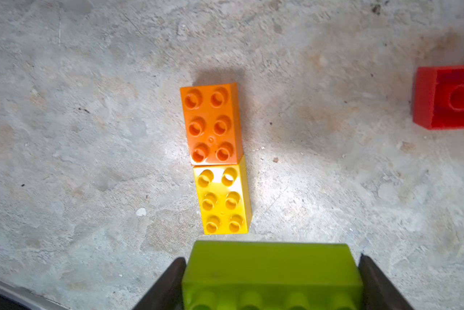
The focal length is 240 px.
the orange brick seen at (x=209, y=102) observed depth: 6.0 inches
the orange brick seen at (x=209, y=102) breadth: 1.3 inches
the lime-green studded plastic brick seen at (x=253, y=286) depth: 3.1 inches
